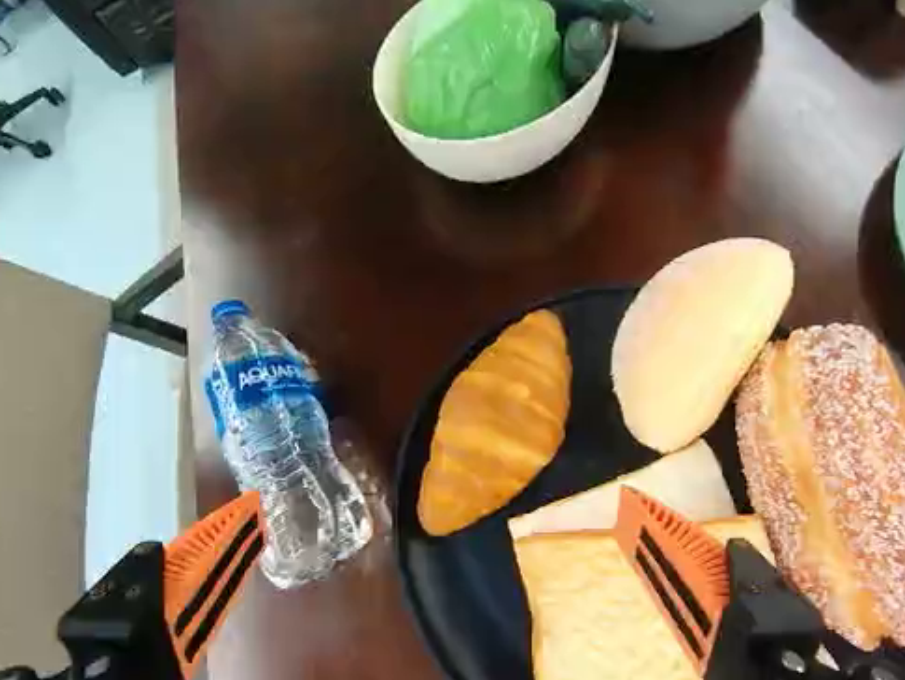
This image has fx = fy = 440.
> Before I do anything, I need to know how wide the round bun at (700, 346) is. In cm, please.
6.0 cm
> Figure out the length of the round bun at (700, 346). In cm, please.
10.6 cm
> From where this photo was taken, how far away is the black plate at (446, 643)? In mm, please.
235 mm
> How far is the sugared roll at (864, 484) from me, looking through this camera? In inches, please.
6.5 in
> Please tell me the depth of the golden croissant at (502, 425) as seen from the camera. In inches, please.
9.1 in
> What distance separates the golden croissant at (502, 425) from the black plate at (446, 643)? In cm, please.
12.0 cm
